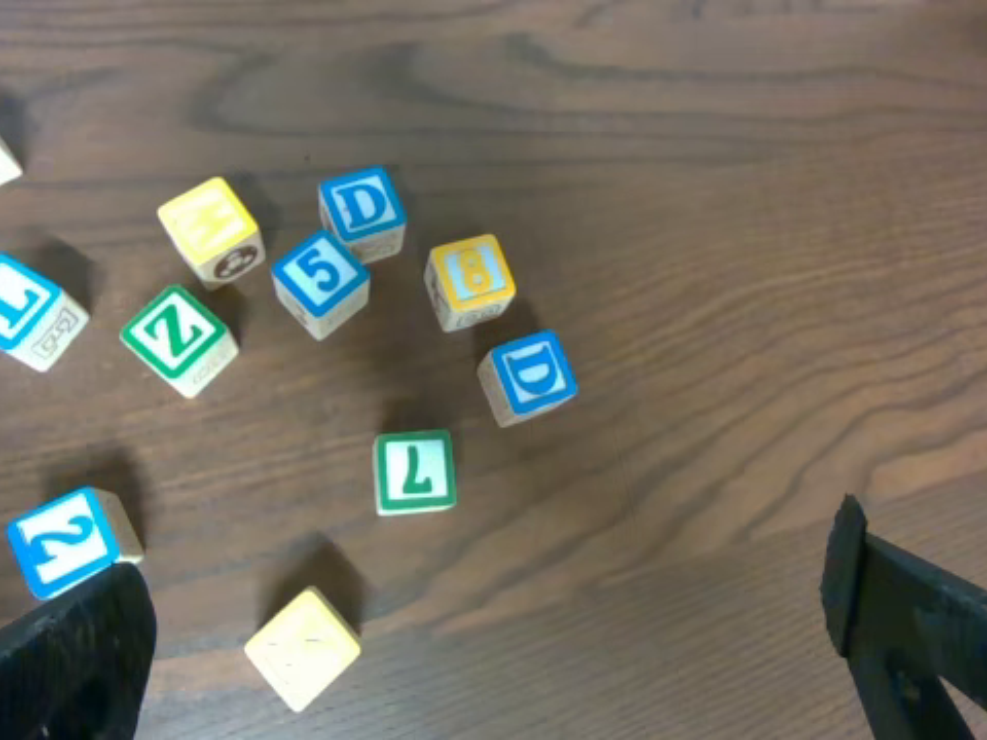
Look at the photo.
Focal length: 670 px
Scanning the picture left to right like English text, which would you reach first, the yellow cube turned cornerwise at (301, 648) or the blue-edged cube at (529, 381)? the yellow cube turned cornerwise
If you read the photo like a line of Hebrew text, does the yellow cube turned cornerwise at (301, 648) come before or after the middle? after
If the picture were mirrored top-to-bottom, would the yellow cube turned cornerwise at (301, 648) then sit nearer the top edge than the blue-edged cube at (529, 381)? yes
